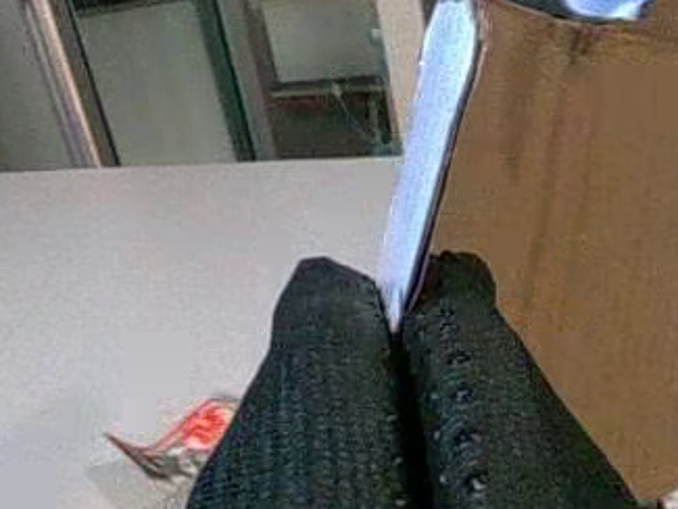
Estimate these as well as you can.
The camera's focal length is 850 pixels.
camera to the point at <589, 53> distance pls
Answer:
About 11.5 cm.
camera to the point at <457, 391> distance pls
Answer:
About 7.0 cm.
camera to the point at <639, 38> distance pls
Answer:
About 12.3 cm.
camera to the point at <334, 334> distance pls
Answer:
About 7.7 cm.
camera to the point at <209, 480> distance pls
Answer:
About 6.5 cm.
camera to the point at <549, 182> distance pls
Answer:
About 11.8 cm.
